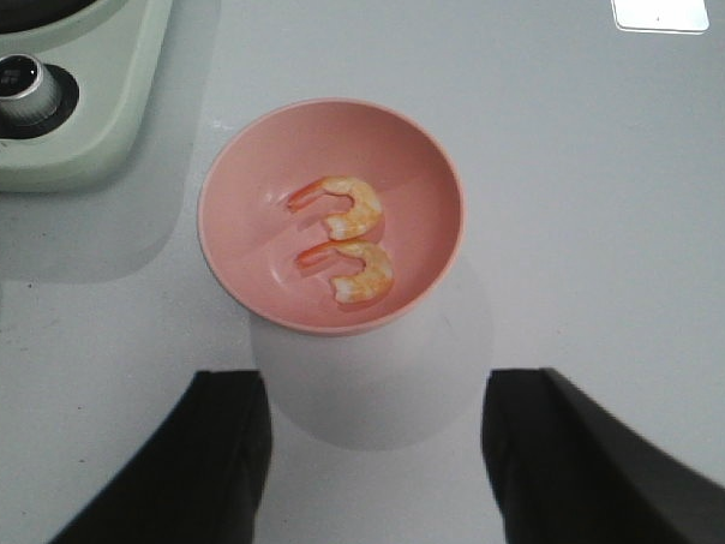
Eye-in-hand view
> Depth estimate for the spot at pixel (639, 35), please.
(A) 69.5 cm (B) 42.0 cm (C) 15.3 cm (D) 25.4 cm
(B) 42.0 cm
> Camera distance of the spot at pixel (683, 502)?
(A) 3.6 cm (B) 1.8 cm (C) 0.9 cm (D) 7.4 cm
(D) 7.4 cm
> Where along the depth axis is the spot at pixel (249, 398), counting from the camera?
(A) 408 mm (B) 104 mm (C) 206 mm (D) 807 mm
(B) 104 mm
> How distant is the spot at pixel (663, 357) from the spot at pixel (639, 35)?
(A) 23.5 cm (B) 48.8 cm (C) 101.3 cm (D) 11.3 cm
(A) 23.5 cm
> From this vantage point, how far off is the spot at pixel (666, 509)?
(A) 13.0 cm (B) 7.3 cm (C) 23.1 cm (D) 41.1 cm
(B) 7.3 cm
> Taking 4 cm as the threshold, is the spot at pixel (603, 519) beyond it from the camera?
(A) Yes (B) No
(A) Yes
